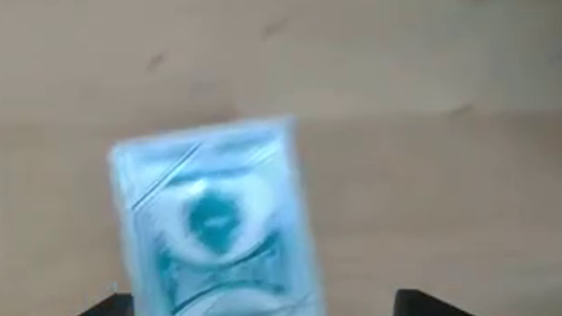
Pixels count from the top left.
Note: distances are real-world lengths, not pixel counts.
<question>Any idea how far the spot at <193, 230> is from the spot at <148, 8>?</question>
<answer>In the real scene, the spot at <193, 230> and the spot at <148, 8> are separated by 94 mm, point to point.</answer>
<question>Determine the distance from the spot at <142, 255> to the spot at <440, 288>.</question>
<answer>The Euclidean distance from the spot at <142, 255> to the spot at <440, 288> measures 122 mm.</answer>
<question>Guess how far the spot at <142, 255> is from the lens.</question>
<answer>The spot at <142, 255> is at a depth of 206 mm.</answer>
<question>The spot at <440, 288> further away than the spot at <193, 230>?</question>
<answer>Yes</answer>
